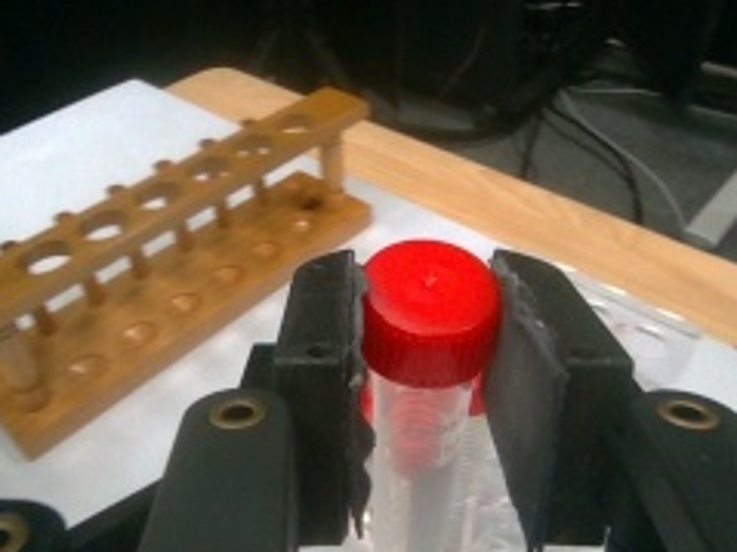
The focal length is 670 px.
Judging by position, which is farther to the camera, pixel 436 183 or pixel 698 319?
pixel 436 183

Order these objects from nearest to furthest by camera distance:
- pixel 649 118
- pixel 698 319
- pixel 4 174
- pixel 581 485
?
pixel 581 485, pixel 698 319, pixel 4 174, pixel 649 118

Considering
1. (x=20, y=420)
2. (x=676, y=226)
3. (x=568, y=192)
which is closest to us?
(x=20, y=420)

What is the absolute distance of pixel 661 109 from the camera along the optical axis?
183.9 centimetres

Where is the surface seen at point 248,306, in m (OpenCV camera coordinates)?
(-0.068, 0.017, 0.377)

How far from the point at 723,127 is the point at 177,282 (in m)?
1.77

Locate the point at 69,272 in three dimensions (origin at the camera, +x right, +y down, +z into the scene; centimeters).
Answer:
(-12.5, -0.1, 27.8)

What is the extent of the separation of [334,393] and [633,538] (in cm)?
3.5

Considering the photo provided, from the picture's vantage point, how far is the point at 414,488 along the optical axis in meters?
0.11

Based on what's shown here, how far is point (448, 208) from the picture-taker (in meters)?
0.48

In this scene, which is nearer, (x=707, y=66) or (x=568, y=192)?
(x=568, y=192)

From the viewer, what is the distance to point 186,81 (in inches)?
25.54

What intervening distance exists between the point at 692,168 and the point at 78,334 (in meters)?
1.61

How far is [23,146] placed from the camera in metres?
0.52

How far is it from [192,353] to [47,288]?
99 mm

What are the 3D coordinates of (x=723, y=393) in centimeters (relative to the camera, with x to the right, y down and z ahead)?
(17.3, 5.7, 33.0)

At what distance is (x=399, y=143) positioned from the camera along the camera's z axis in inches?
21.79

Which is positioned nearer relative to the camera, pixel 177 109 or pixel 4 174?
pixel 4 174

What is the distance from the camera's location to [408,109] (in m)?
1.77

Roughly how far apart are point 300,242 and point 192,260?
64 millimetres

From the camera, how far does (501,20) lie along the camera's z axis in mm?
1525

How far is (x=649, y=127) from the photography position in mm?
1769

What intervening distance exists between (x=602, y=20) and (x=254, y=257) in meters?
1.85
